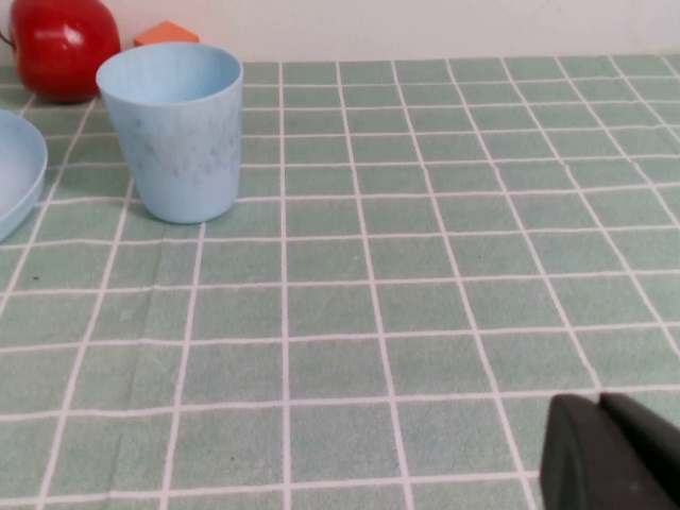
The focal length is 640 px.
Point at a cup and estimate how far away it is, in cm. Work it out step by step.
Pixel: (173, 95)
Edges: (170, 43), (170, 221)
Span in pixels = 221 - 43 = 178 px
True span ≈ 10.6 cm
Depth = focal length × true span / span in pixels = 640 × 10.6 / 178 = 38.1 cm
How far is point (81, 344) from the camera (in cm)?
31.9
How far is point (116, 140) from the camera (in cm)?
46.6
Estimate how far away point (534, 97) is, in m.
0.543
